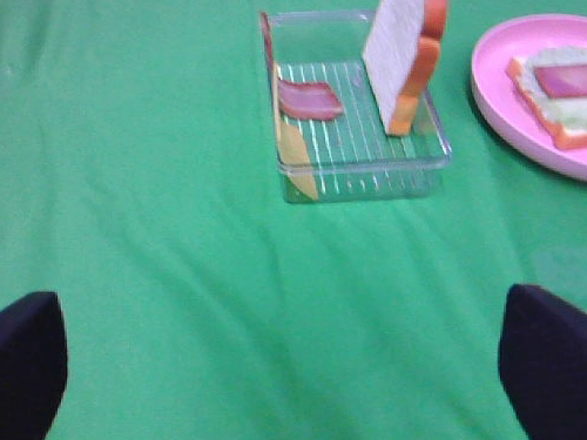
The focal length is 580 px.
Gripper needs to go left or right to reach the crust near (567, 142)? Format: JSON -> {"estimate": "right"}
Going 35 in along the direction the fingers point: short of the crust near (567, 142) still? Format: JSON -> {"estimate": false}
